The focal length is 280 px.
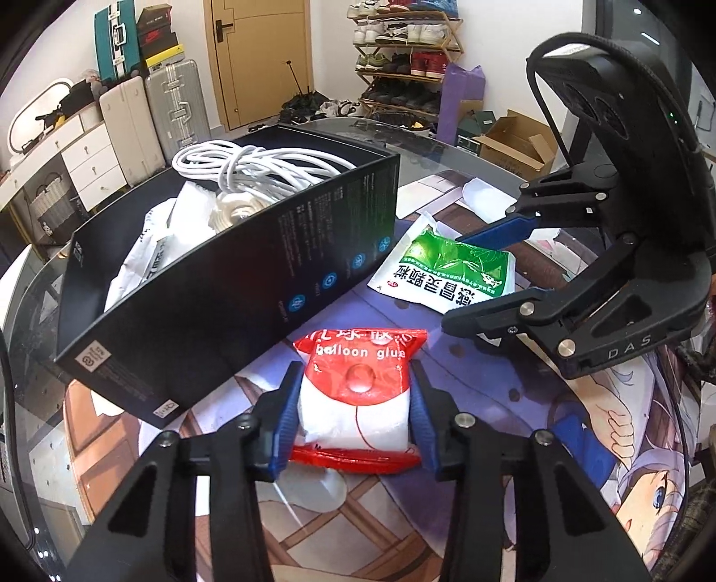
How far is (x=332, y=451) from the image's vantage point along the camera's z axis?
0.090 m

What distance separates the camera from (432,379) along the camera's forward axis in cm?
12.6

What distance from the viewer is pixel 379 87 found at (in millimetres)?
1418

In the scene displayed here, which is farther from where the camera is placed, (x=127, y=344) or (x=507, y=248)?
(x=507, y=248)

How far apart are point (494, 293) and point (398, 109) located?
171.9 centimetres

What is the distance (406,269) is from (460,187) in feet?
0.479

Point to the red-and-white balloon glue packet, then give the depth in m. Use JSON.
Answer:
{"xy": [358, 394], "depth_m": 0.100}

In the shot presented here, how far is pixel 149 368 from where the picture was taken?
0.083 m

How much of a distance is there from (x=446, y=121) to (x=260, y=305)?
1.467 meters

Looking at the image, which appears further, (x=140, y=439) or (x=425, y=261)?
(x=425, y=261)

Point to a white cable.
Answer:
[251,166]

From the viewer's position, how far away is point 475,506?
44 mm

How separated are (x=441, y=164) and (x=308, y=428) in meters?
0.330

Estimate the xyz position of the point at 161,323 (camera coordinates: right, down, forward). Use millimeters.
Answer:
(-70, 9, 80)

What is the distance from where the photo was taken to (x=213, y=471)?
53 millimetres

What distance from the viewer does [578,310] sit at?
8.7cm

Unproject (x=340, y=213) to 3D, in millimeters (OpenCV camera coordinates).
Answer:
(-7, -38, 119)

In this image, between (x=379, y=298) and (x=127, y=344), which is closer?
(x=127, y=344)

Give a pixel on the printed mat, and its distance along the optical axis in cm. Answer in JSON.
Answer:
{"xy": [511, 373], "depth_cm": 12.6}

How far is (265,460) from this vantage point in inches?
2.52
